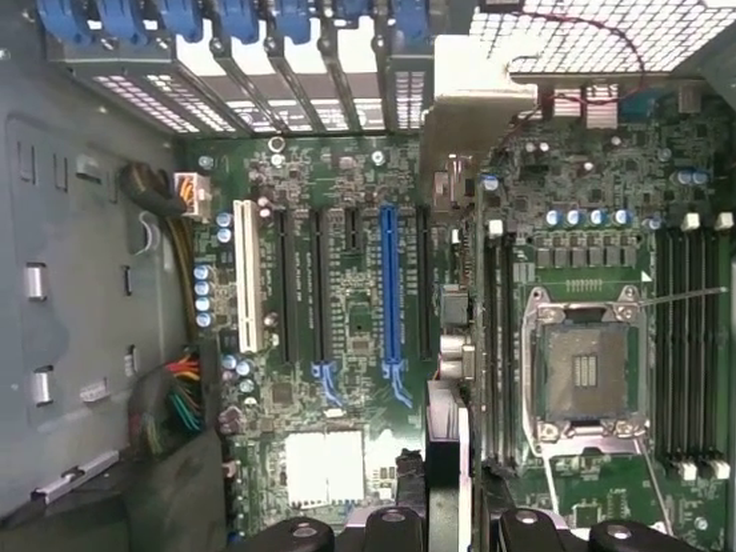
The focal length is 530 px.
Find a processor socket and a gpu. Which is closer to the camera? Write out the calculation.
Processor socket: at (587, 374), depth ≈ 31.8 cm
Gpu: at (444, 455), depth ≈ 13.1 cm
Comparison: 13.1 < 31.8
Closer: gpu
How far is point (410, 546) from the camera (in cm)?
9.3
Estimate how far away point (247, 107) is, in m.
0.257
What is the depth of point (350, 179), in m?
0.307
